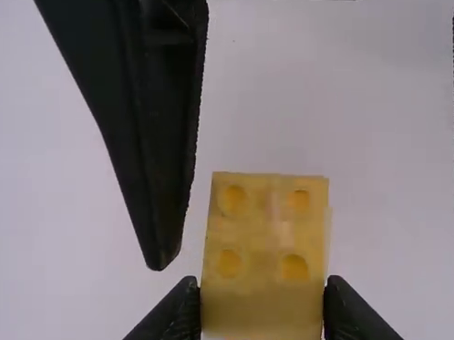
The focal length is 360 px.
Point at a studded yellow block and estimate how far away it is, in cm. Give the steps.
Position in the image: (264, 236)
Endpoints: (205, 253), (326, 265)
Size in the image = √((326 − 205)² + (265 − 253)²) = 122 px
Actual size ≈ 3.1 cm
Depth = focal length × actual size / size in the image = 360 × 3.1 / 122 = 9.1 cm
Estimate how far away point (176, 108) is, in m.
0.093
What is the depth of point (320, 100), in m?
0.355
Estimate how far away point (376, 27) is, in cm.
38.3
